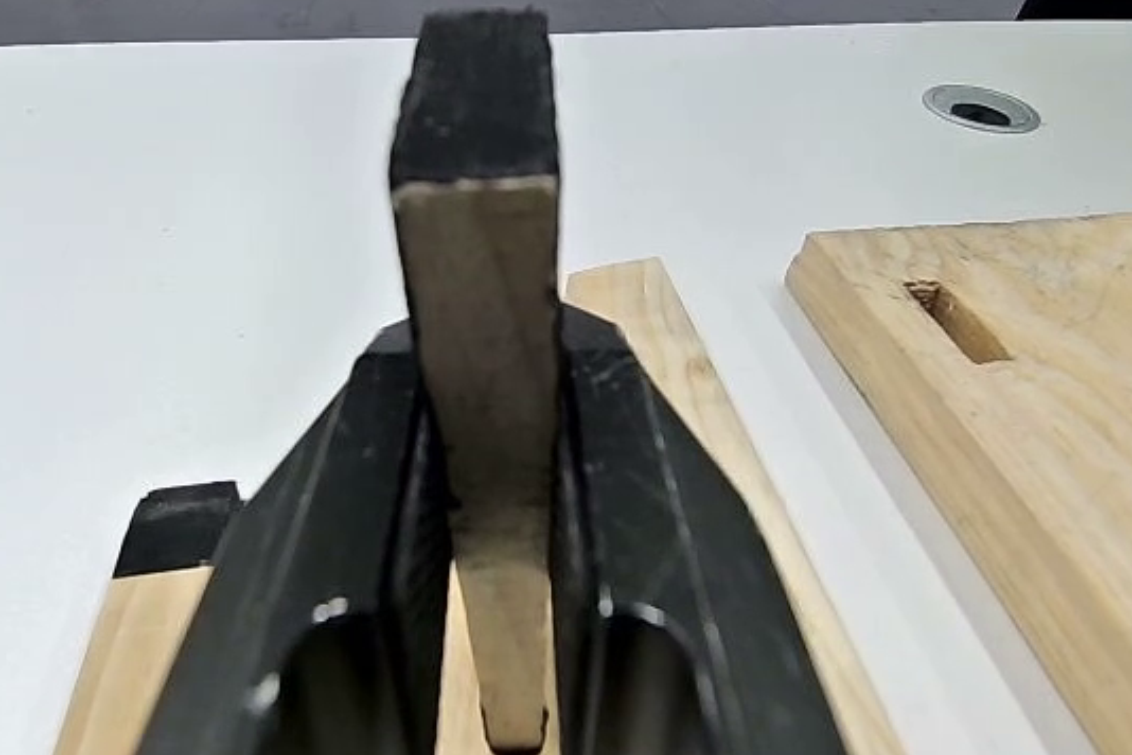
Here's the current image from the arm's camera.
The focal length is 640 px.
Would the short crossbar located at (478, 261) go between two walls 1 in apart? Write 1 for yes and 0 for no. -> 1
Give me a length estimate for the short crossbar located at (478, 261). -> Probably 3.5 in.
